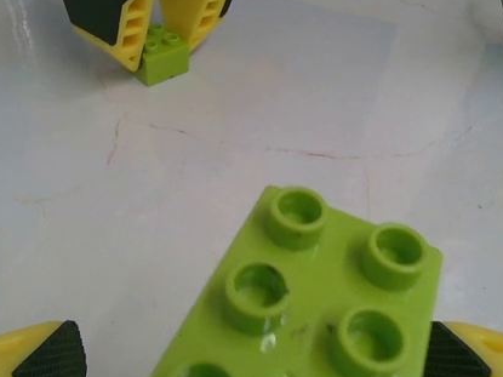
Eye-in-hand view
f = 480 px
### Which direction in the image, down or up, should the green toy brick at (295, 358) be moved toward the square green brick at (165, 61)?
up

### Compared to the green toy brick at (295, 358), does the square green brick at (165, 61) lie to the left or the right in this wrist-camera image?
left

